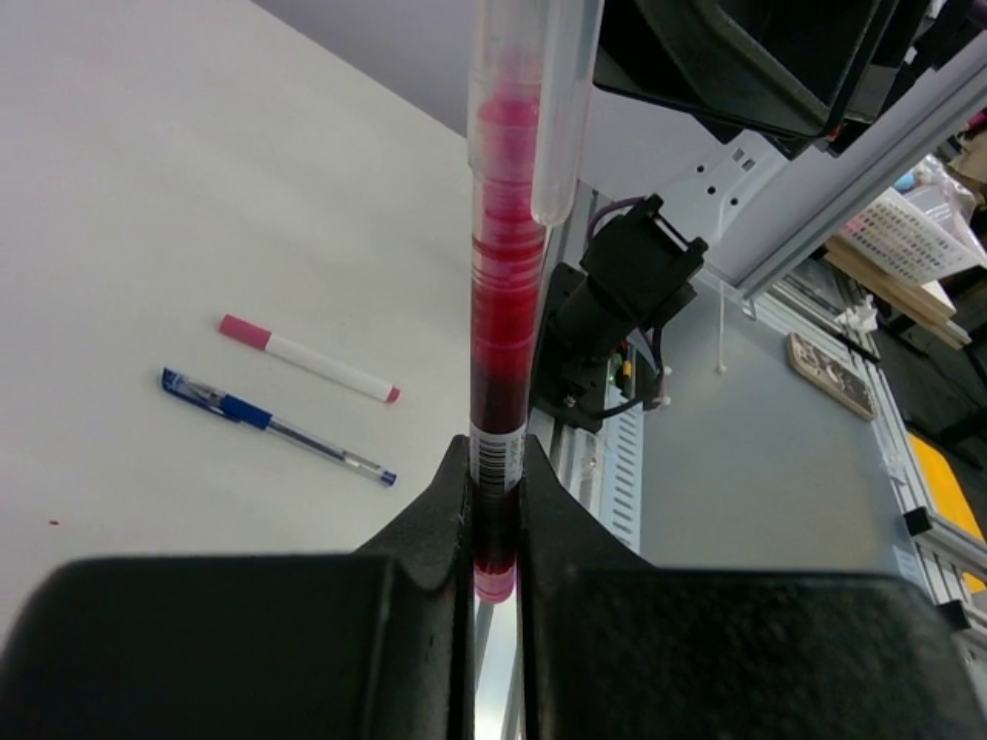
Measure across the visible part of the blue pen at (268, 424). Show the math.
Actual size: about 14.7 cm
Opposite edges: (163, 377), (393, 481)
Size in pixels = sqrt((393 - 163)^2 + (481 - 377)^2) = 252 px
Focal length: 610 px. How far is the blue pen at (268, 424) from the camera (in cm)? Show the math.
Depth = focal length * actual size / size in pixels = 610 * 14.7 / 252 = 35.6 cm
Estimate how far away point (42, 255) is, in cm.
35.4
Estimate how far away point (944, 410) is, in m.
3.357
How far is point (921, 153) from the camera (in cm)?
67.0
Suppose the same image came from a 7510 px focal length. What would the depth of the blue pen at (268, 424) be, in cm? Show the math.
Depth = focal length * actual size / size in pixels = 7510 * 14.7 / 252 = 438.1 cm
